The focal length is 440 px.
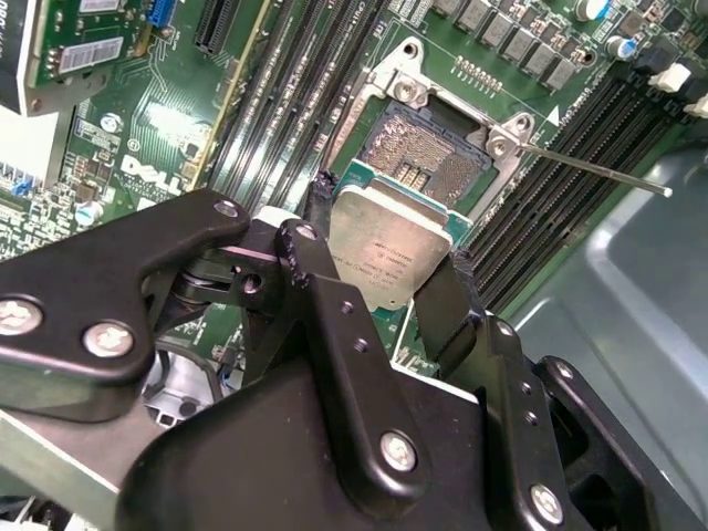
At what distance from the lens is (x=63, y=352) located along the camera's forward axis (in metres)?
0.056

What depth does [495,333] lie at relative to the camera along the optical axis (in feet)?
0.385

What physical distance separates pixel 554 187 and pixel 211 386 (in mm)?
192

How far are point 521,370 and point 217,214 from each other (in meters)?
0.079

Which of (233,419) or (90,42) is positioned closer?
(233,419)

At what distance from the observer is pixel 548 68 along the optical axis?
6.56 inches

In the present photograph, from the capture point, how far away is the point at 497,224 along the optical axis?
7.98 inches

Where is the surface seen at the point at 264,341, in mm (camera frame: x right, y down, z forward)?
(-20, 18, 101)

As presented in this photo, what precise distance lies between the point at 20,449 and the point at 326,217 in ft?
0.286

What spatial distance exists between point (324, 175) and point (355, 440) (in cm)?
9.7

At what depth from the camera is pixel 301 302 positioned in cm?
8.9

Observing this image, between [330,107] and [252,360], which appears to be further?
[330,107]

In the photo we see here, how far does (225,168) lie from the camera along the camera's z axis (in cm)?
18.7

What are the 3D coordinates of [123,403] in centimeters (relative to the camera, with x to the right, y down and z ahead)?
(-3.2, 1.9, 6.0)

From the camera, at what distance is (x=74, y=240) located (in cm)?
7.3

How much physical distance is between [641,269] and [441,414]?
0.145 metres

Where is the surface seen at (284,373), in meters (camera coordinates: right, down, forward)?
(-0.011, 0.019, 0.074)

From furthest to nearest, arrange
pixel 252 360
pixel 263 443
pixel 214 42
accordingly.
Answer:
1. pixel 214 42
2. pixel 252 360
3. pixel 263 443

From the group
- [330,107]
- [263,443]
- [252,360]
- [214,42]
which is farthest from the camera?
[330,107]

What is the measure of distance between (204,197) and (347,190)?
0.151ft

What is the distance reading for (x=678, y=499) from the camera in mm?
88

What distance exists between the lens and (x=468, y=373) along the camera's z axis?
0.111 metres
